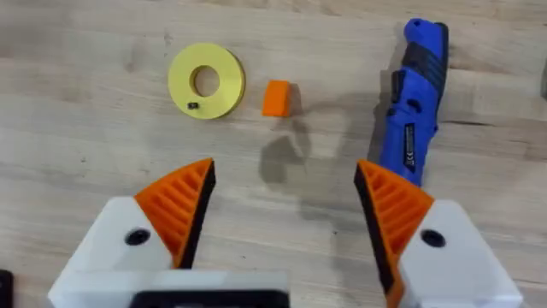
distance the point at 276,74 and the point at 449,46
Report lengths in mm. 198 mm
What depth would a depth sensor at the camera report for the point at 368,145? Report lengths in mm. 371 mm
Estimate depth: the point at 328,289. Report lengths in mm. 392 mm
Is the distance from the camera to the point at 55,103 smaller than the distance from the camera to the point at 449,46? No
